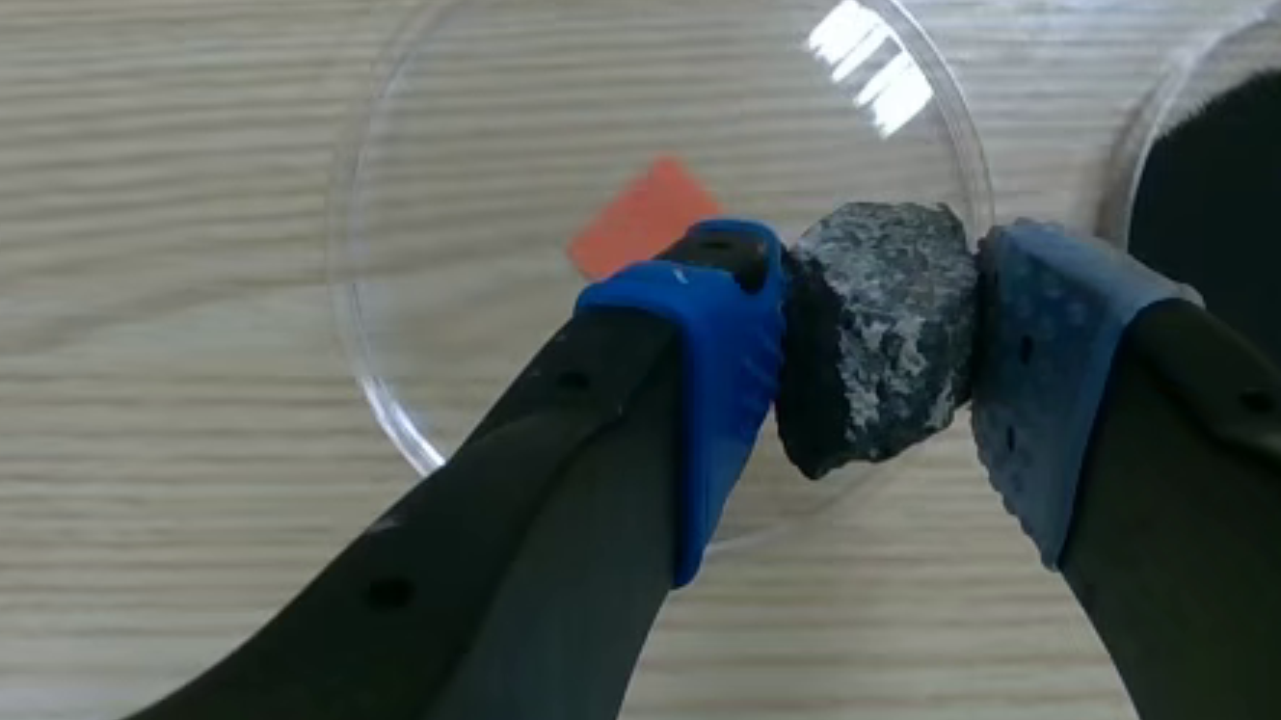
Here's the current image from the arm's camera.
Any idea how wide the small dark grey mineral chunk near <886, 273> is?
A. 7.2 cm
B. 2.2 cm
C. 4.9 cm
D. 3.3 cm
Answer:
B
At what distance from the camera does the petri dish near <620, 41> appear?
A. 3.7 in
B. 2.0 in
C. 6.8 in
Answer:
C
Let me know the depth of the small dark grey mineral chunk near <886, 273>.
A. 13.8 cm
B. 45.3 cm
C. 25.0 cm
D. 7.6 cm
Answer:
A
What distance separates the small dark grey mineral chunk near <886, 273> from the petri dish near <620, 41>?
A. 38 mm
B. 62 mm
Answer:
B
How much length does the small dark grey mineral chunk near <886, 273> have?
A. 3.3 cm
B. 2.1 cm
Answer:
A
